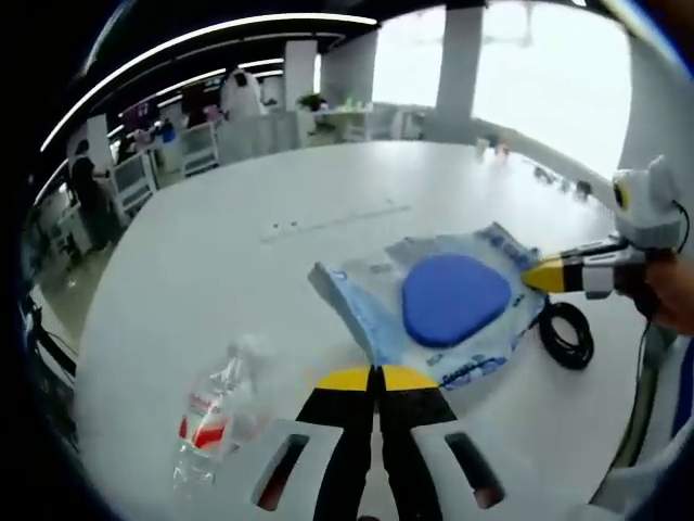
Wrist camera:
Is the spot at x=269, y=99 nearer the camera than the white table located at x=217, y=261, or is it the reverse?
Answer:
the white table located at x=217, y=261
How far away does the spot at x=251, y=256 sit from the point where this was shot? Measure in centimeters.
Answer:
31.7 cm
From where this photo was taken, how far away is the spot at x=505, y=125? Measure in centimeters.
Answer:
177.6 cm
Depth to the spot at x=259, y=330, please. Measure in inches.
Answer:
9.0 in
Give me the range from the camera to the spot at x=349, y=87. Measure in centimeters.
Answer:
385.3 cm
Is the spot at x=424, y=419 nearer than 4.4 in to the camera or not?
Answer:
yes
